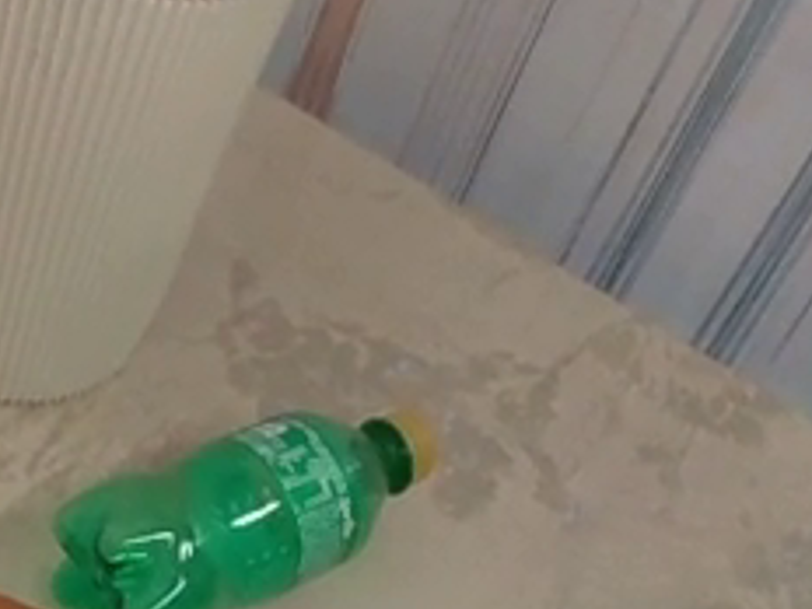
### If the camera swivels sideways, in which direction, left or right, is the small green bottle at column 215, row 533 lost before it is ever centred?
right

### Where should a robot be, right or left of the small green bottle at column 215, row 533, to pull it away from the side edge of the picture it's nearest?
right

